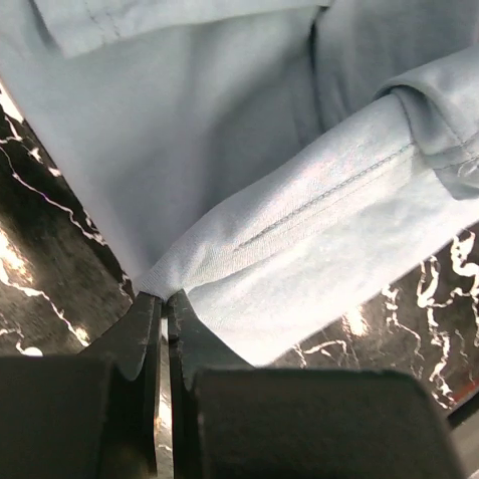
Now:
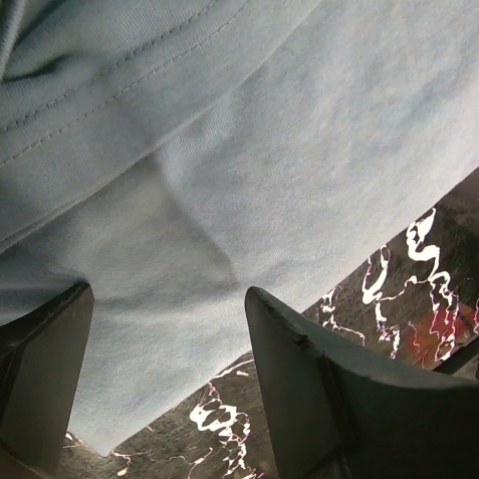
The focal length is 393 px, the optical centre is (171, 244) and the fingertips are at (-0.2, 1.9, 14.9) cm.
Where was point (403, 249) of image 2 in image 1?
[448, 263]
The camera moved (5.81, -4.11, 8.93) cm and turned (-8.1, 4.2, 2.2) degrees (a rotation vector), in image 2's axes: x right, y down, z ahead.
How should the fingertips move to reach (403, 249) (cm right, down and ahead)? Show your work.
Match in image 1: (448, 263)
Lens distortion: small
Without the rotation = (448, 263) rotated by (8.1, -4.2, -2.2) degrees = (408, 198)
Disparity in y = 198 - 249 = -51 px
Pixels from centre = 198 - 244 = -46 px
Depth = (focal length * move down - pixels from centre * move ahead) / disparity = (393 * (-4.11) - (-46) * 8.93) / (-51) = (-1615.23 - (-410.78)) / (-51) = -1204.45 / (-51) = 23.6 cm
Right of the camera ~ 14.1 cm
Down from the camera ~ 0.3 cm
From the fingertips = (right, down, depth) - fingertips = (14.1, 0.3, 23.6) - (-0.2, 1.9, 14.9) = (14.3, -1.6, 8.7) cm
Between the fingers? no
